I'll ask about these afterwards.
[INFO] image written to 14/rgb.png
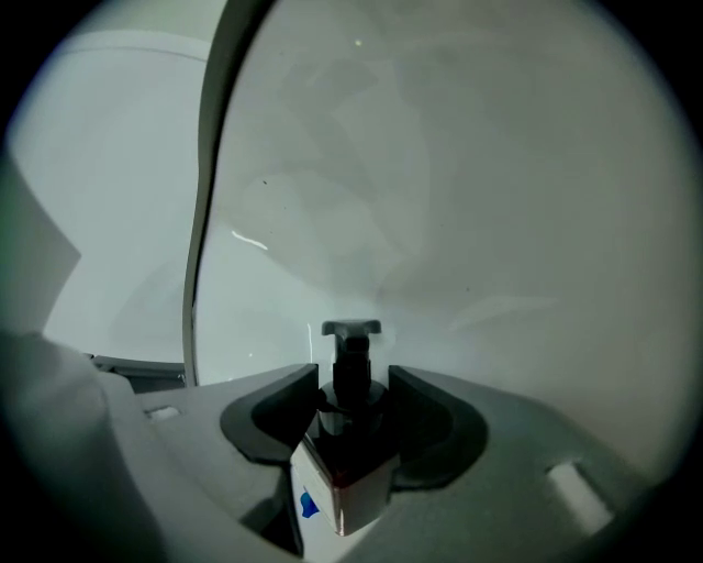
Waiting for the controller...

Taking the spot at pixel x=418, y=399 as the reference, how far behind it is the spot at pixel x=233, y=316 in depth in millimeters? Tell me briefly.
Looks like 67 mm.
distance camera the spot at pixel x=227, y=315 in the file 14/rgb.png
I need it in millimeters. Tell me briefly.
136 mm.
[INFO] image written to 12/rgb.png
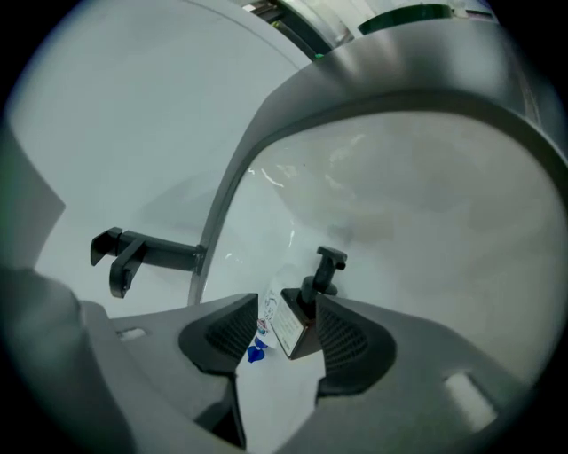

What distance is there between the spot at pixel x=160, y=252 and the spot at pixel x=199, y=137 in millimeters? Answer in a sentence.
My estimate is 238 mm.
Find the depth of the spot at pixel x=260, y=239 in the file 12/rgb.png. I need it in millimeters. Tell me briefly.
219 mm.
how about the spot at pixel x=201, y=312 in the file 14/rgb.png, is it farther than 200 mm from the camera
no
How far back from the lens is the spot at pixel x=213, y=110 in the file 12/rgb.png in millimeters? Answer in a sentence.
The camera is 214 mm from the spot at pixel x=213, y=110 in the file 12/rgb.png.
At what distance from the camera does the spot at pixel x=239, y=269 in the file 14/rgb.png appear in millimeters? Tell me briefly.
137 mm or so.
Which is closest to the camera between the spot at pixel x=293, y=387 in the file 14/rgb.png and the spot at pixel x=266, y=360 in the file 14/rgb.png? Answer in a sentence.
The spot at pixel x=293, y=387 in the file 14/rgb.png is nearer.
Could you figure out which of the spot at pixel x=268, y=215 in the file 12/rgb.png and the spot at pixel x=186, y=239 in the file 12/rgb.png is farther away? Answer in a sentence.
I think the spot at pixel x=186, y=239 in the file 12/rgb.png.
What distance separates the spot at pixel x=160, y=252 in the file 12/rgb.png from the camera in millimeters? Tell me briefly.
Looks like 182 mm.
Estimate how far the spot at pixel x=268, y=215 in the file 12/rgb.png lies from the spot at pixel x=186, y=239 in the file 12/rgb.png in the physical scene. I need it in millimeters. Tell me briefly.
Roughly 215 mm.
